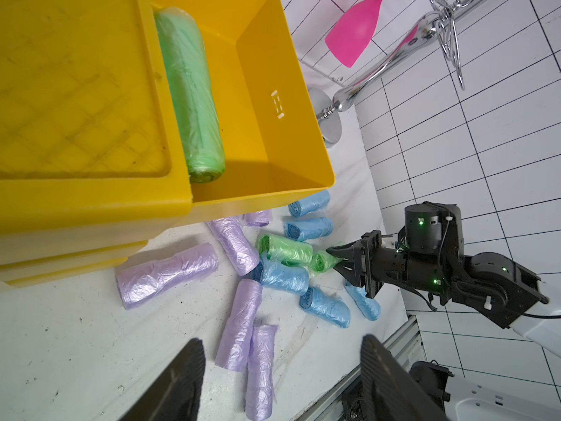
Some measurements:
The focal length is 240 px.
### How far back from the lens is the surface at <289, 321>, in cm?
40.6 cm or so.

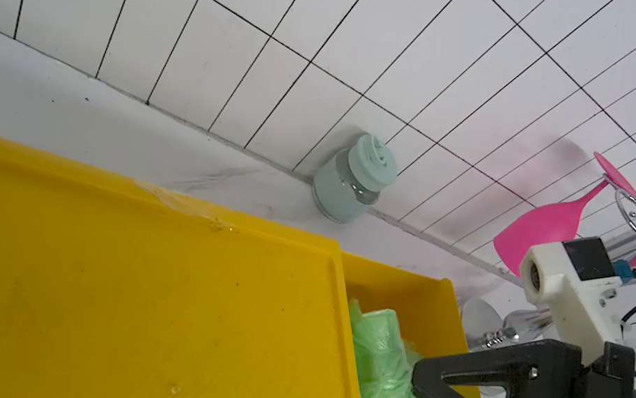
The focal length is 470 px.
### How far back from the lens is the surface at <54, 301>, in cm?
17.4 cm or so.

